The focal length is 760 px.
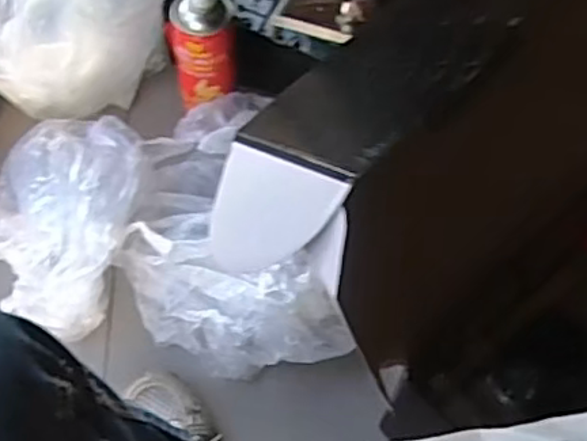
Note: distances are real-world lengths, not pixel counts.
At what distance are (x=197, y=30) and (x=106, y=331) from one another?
32.9 centimetres

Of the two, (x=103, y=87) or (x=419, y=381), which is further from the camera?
(x=103, y=87)

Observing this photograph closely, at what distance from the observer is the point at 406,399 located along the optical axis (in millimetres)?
714

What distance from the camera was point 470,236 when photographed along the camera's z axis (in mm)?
759

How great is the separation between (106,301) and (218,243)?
293 mm

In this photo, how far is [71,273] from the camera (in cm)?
71.2

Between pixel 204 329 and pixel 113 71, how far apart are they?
327 mm

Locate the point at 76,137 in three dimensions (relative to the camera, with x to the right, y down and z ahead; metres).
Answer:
(-0.240, -0.091, 0.828)

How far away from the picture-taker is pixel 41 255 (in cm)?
73.6

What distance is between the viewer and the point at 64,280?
709mm

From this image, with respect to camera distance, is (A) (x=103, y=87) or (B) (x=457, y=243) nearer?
(B) (x=457, y=243)

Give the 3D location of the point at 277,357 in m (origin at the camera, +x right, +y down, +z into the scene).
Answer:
(-0.016, 0.132, 0.725)

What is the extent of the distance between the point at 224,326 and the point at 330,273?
0.835ft

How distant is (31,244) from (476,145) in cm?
45.3

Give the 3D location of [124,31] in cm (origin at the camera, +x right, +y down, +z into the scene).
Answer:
(-18.4, -20.3, 81.9)

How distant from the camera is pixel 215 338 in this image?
0.729 m

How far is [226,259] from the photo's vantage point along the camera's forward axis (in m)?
0.563

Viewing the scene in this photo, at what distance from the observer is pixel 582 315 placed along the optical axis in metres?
0.773

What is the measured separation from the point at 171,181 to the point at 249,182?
0.307 metres

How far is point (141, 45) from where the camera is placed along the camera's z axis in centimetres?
86.2
